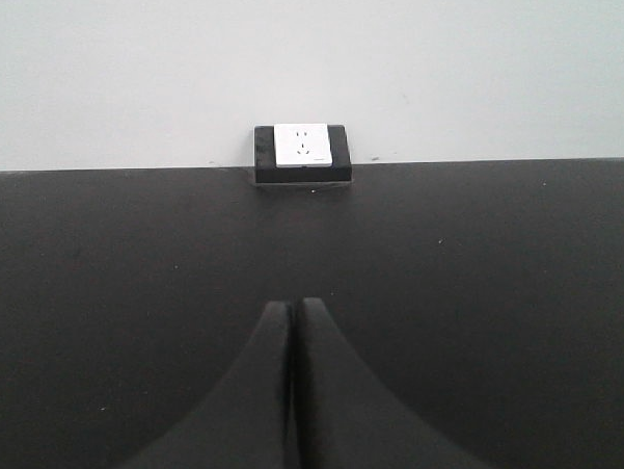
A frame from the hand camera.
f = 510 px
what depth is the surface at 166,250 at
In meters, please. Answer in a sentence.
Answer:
The surface at 166,250 lies at roughly 0.56m from the camera.
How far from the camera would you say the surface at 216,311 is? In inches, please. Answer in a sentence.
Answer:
The camera is separated from the surface at 216,311 by 18in.
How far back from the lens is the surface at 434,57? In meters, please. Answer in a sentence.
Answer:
From the viewpoint of this photo, the surface at 434,57 is 0.80m away.
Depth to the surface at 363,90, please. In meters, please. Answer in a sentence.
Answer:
In this image, the depth of the surface at 363,90 is roughly 0.81m.
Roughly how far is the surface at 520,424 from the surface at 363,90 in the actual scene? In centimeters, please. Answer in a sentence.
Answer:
Going straight from the surface at 520,424 to the surface at 363,90 covers 59cm.
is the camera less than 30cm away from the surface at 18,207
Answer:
no
